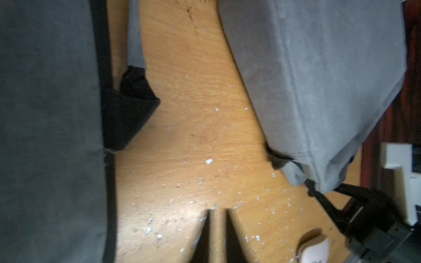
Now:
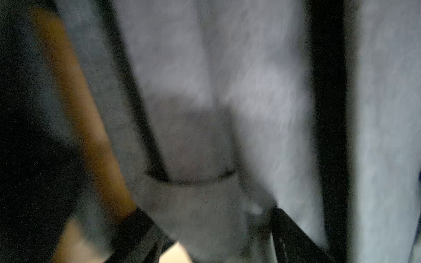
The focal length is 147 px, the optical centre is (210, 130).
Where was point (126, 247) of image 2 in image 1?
on the gripper
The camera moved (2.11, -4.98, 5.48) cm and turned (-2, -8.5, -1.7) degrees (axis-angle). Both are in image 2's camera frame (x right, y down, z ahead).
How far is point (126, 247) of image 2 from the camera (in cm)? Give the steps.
In image 1: it moves with the camera, so can't triangulate
Estimated depth ≈ 6.5 cm
